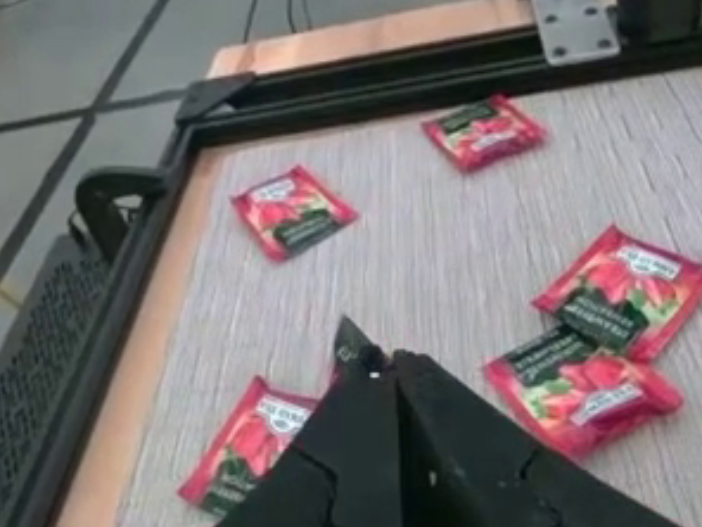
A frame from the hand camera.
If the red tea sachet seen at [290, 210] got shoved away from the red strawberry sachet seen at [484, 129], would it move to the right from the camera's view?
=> No.
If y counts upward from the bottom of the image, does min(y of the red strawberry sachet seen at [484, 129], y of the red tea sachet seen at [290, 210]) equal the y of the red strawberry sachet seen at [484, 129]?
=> No.
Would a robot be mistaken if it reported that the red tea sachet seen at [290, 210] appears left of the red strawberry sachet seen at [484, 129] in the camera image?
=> No.
